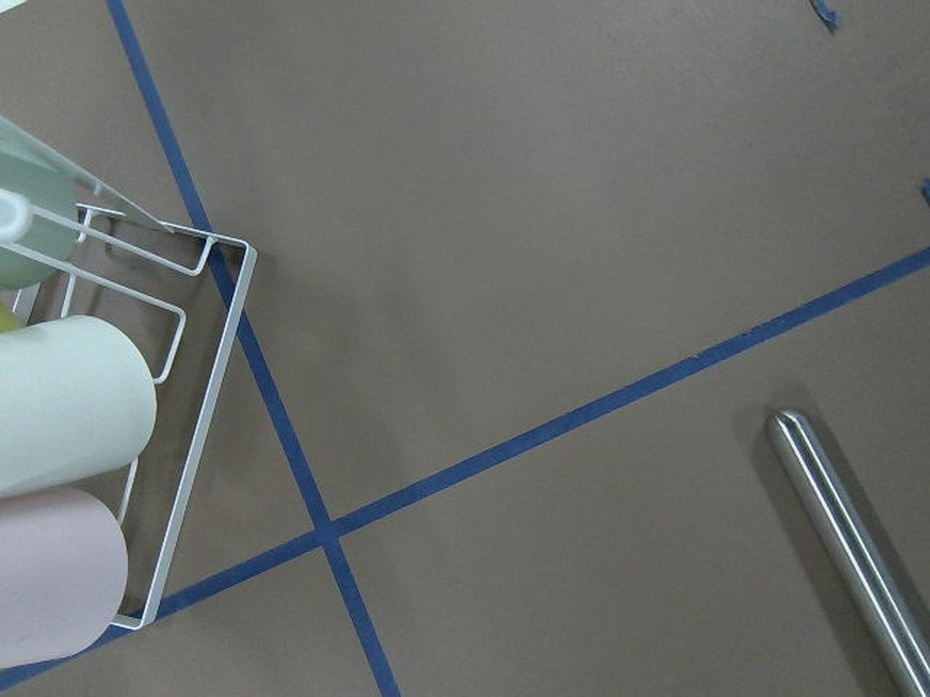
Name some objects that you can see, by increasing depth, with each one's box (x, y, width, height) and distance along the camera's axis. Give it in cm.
- silver metal rod: [767, 411, 163, 286]; 35.7 cm
- white dish rack: [0, 116, 257, 514]; 38.1 cm

